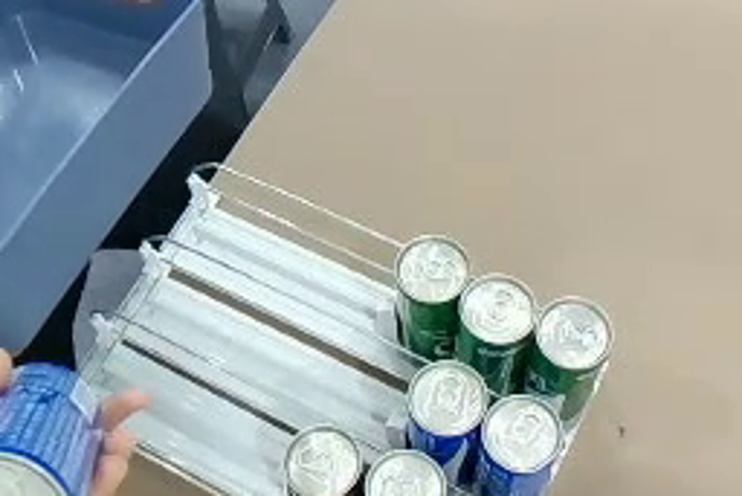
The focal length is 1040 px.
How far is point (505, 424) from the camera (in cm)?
64.0
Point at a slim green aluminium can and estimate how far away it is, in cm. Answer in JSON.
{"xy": [499, 306], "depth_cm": 67.5}
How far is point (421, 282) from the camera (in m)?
0.69
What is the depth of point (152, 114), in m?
0.64
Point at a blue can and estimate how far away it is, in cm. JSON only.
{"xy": [526, 436], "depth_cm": 63.6}
